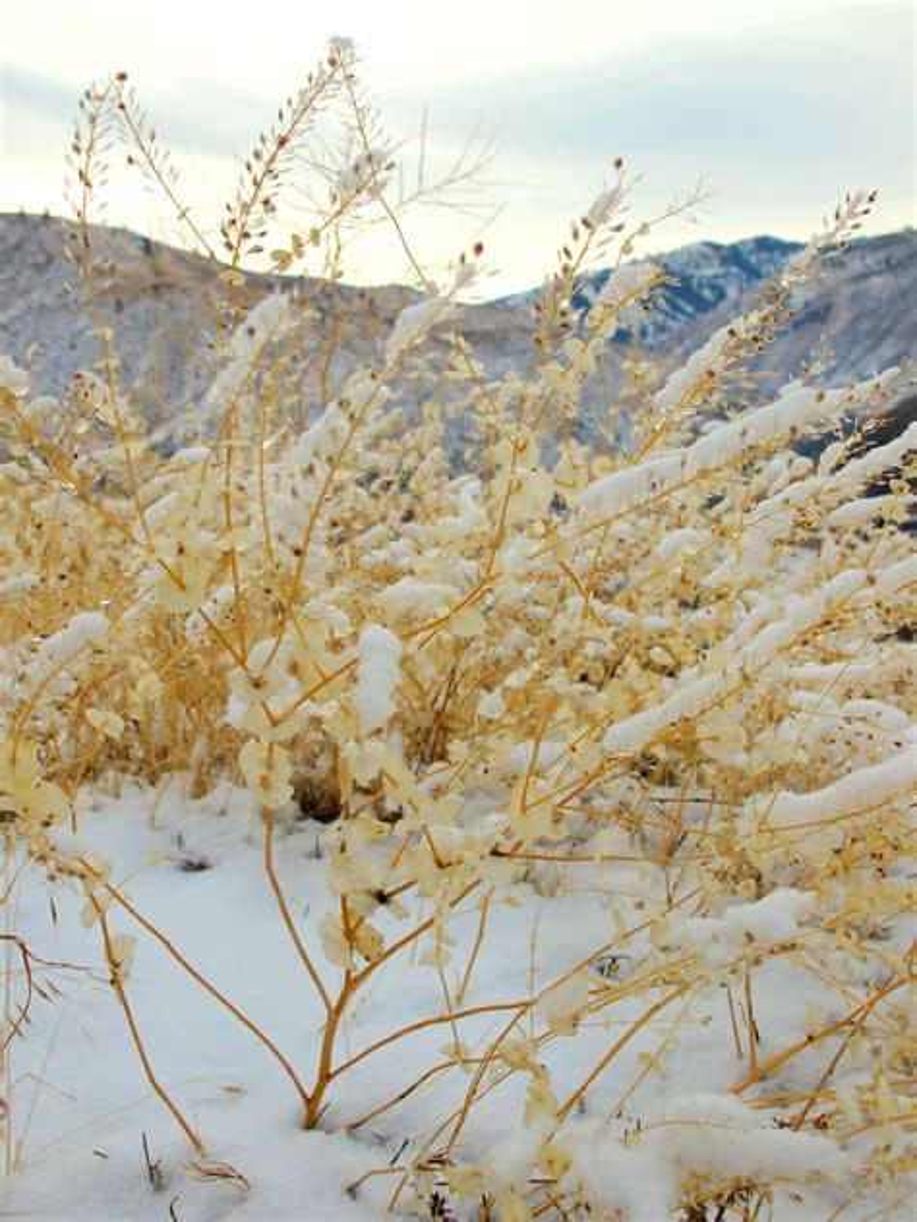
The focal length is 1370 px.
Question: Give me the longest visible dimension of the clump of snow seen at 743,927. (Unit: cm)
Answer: Approximately 6.1 centimetres

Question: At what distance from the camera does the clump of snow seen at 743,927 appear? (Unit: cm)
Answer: Approximately 56.2 centimetres

